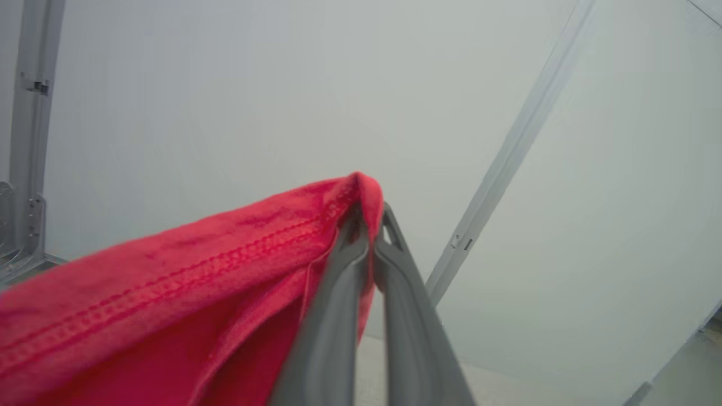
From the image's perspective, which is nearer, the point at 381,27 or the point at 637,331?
the point at 381,27

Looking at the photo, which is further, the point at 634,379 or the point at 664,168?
the point at 634,379

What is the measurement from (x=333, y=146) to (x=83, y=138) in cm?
57.8

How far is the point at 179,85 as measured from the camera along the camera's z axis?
578 millimetres

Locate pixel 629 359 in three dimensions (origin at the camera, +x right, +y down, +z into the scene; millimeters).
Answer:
(891, 547, 863)

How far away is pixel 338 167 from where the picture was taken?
643mm

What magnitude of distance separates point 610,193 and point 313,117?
0.758m

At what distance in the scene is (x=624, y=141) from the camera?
2.100ft

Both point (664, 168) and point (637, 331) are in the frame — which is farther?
point (637, 331)

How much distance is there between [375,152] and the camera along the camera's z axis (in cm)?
63.3

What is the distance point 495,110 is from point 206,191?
69.2 cm

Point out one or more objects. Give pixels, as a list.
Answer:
- garment (168,282)

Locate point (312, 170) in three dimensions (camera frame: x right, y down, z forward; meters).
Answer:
(-0.112, -0.058, 0.644)

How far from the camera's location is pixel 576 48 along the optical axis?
57.1 cm

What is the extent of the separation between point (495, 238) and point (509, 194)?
12.4 cm

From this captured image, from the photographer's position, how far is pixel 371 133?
619 millimetres

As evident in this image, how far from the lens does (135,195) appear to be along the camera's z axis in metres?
0.658

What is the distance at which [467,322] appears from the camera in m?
0.810
